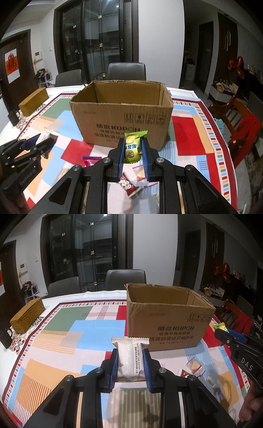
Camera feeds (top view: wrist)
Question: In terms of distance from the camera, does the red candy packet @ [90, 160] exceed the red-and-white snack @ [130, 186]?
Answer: yes

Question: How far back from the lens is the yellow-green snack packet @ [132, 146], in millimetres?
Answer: approximately 101 millimetres

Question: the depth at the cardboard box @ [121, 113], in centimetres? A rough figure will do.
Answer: approximately 20 centimetres

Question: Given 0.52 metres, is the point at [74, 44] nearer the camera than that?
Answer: no

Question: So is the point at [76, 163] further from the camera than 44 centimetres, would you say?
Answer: no

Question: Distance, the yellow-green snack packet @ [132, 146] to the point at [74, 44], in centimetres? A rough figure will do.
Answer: approximately 201 centimetres

